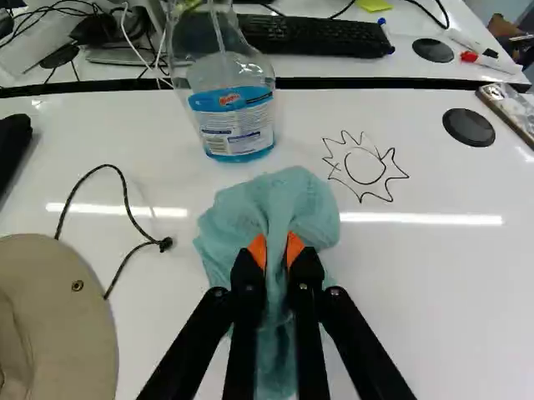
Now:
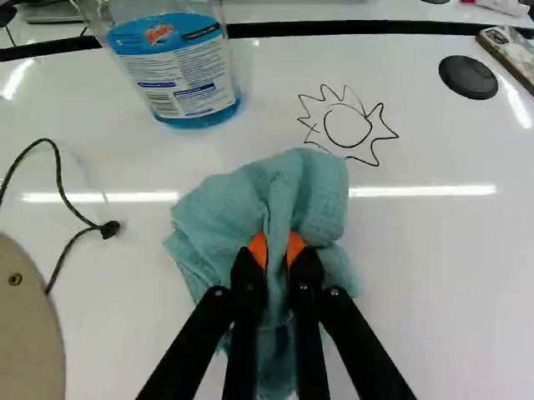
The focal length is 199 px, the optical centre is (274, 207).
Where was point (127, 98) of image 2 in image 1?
[180, 135]
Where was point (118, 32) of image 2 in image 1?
[198, 97]
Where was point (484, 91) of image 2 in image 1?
[482, 139]
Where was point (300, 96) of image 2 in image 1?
[324, 139]
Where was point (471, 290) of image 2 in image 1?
[475, 314]
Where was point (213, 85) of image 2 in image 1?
[258, 133]
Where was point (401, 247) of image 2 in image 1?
[413, 273]
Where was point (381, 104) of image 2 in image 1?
[393, 149]
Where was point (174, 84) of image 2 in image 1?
[230, 132]
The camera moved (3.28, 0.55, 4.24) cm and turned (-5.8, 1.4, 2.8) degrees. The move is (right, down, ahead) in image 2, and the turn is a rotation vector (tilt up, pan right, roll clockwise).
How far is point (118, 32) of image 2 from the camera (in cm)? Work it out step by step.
Match in image 1: (198, 97)
Lens distortion: too large to triangulate
Depth by eye ≈ 15.2 cm
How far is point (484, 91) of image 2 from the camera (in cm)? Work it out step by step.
Match in image 1: (482, 139)
Lens distortion: too large to triangulate
Depth by eye ≈ 27.5 cm
